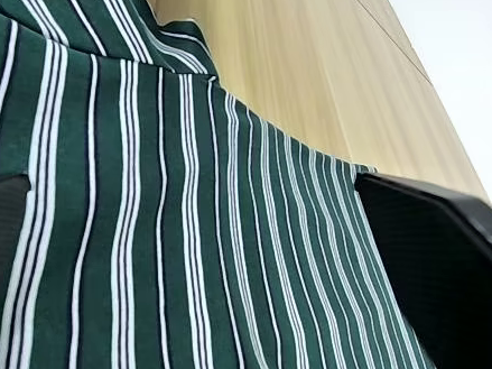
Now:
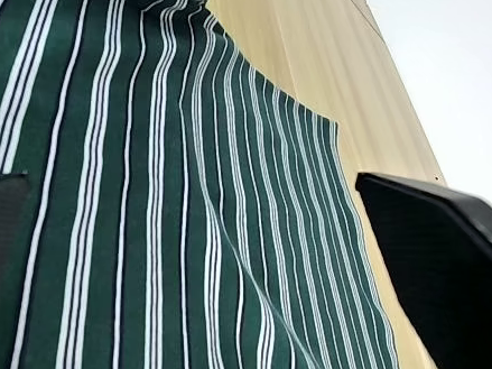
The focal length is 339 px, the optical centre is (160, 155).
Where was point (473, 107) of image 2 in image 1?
out of view
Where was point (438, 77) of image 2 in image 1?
out of view
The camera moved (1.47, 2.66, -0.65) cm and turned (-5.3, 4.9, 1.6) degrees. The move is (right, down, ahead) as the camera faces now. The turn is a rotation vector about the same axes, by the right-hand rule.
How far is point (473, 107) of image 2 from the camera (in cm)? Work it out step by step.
Same point in image 1: out of view, so can't triangulate
Depth by eye: about 62.6 cm
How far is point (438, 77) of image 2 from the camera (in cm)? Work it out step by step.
Same point in image 1: out of view, so can't triangulate
Depth by eye: about 67.4 cm
